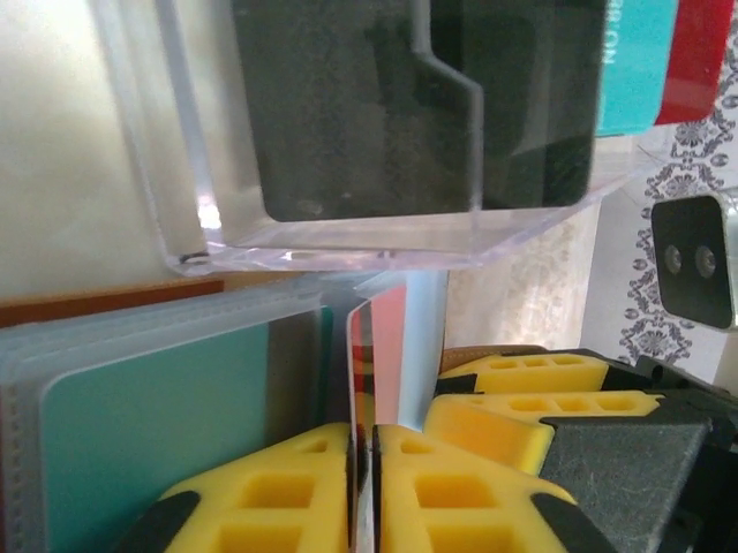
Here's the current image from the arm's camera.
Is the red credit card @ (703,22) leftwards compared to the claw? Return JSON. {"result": false}
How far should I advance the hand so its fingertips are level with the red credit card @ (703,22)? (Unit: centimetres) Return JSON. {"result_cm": 5.4}
